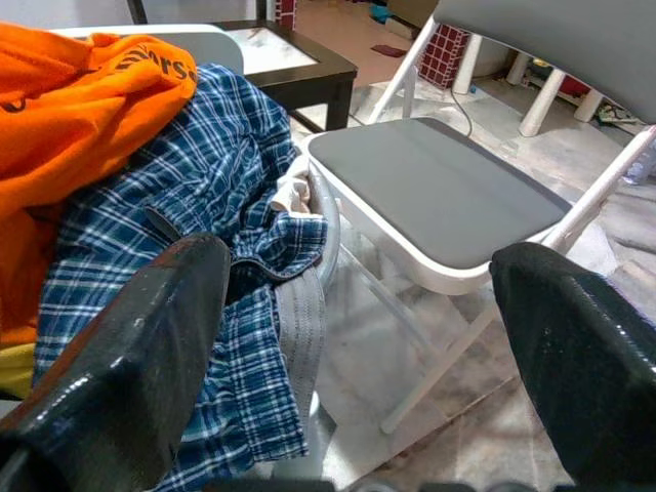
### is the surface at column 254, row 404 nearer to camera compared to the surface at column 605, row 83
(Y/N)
Y

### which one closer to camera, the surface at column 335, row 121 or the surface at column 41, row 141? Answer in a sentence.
The surface at column 41, row 141 is in front.

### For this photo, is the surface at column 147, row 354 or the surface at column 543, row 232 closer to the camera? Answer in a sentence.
The surface at column 147, row 354 is nearer the lens.

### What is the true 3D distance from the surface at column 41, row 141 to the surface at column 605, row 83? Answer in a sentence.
That's roughly 716 mm.

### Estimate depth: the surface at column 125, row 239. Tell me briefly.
Somewhere near 242 mm.

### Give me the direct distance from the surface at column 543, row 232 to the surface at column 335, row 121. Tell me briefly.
~551 mm

